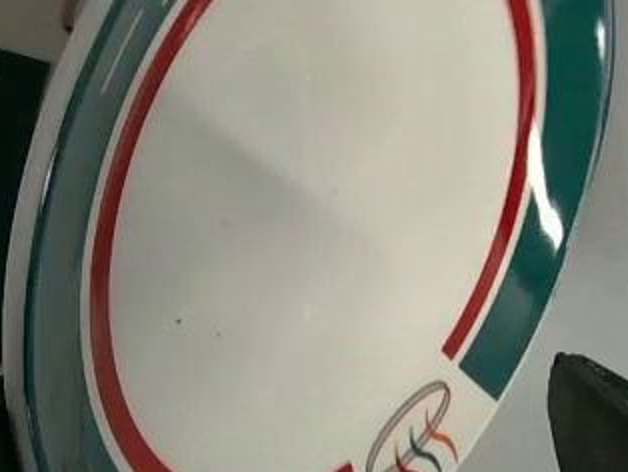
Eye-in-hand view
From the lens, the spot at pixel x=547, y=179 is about twenty-three centimetres away.
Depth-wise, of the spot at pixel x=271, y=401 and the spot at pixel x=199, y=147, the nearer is the spot at pixel x=199, y=147.
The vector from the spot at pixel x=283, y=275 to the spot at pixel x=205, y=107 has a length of five centimetres.
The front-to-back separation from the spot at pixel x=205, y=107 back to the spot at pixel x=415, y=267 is six centimetres.
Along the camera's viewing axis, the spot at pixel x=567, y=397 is fourteen centimetres out.
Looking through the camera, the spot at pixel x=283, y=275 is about eighteen centimetres away.
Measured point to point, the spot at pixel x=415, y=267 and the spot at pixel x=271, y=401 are five centimetres apart.
